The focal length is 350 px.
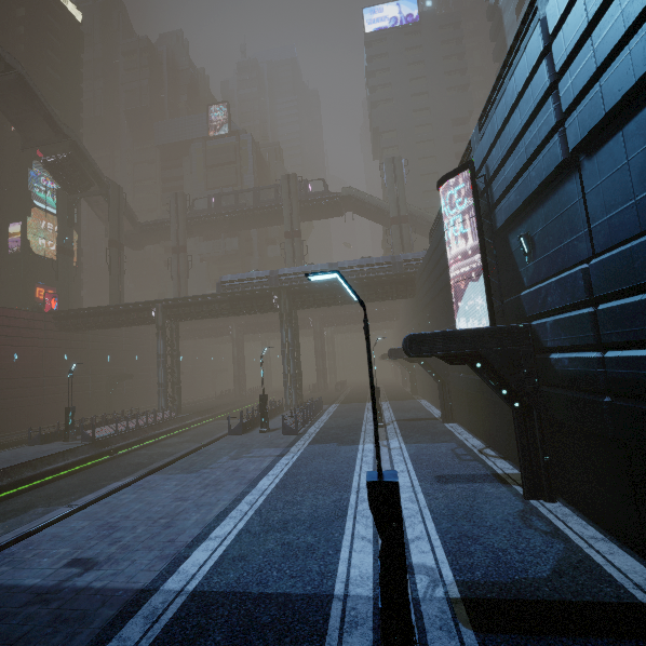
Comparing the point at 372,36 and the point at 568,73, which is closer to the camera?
the point at 568,73

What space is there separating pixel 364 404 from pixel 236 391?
27729 millimetres

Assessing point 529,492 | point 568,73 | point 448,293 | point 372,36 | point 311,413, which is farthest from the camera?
point 372,36

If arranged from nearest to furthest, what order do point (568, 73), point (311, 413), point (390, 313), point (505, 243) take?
point (568, 73) < point (505, 243) < point (311, 413) < point (390, 313)

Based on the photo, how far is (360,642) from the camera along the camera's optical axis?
5.23 m

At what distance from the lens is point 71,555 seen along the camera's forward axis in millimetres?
8361

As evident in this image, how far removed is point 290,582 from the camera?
676 centimetres

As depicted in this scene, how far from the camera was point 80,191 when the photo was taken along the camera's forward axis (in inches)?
1710

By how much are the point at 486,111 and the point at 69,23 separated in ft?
257

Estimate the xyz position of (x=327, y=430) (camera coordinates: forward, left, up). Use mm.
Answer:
(22141, -291, -6887)

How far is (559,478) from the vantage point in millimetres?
9762

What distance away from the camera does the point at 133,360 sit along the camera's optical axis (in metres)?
50.4

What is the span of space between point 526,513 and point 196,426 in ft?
103

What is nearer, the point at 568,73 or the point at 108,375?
the point at 568,73

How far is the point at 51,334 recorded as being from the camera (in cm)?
3744

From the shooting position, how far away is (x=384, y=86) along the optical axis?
62668 mm

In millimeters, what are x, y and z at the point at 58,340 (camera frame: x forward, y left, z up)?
(38316, 29758, -1992)

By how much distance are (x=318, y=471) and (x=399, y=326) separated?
44716 mm

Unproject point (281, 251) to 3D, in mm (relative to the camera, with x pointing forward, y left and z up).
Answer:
(64315, 7806, 13398)

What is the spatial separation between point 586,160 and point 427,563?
9.04m

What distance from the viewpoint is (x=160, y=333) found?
1432 inches

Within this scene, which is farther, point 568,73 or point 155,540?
point 155,540

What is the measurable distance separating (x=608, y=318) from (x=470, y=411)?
500 inches
